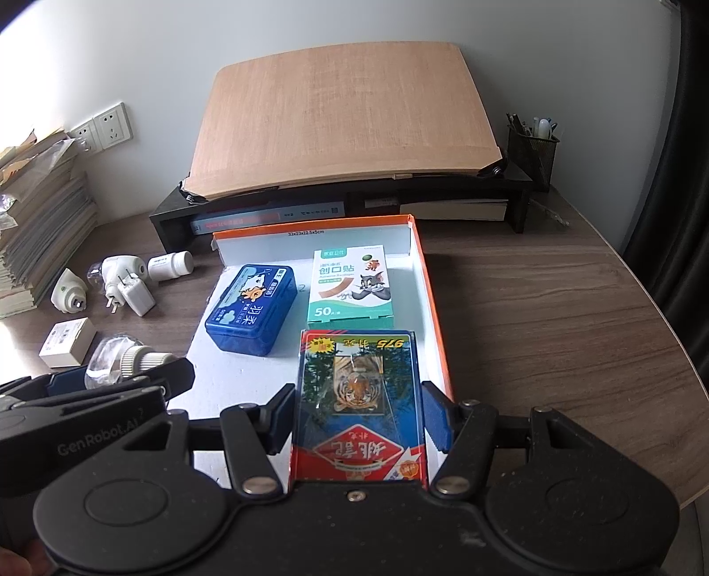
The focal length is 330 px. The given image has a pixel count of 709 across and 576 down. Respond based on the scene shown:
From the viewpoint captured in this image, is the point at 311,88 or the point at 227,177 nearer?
the point at 227,177

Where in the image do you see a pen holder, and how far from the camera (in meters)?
(532,155), 0.425 meters

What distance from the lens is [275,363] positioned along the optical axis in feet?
0.877

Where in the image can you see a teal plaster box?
(350,288)

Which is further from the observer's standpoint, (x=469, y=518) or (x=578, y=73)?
(x=578, y=73)

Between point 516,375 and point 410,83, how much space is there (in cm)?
37.2

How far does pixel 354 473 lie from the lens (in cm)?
10.9

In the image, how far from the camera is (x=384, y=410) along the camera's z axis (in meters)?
0.126

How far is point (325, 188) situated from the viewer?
1.109 ft

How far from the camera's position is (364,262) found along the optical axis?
0.300 meters

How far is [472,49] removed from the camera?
37.4 centimetres

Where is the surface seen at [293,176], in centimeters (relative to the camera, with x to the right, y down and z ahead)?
(-6.6, -14.2, 32.5)

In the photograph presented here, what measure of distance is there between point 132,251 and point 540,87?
0.739 metres

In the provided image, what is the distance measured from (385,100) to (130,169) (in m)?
0.509

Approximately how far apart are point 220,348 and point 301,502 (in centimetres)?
25.3

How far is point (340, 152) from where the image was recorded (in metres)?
0.336

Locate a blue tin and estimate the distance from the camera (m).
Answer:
(253, 308), 0.269 m

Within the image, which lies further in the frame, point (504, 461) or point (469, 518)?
point (504, 461)

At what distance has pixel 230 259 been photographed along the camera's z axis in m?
0.366

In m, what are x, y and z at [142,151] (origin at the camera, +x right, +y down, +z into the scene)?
(-0.410, -0.305, 0.480)
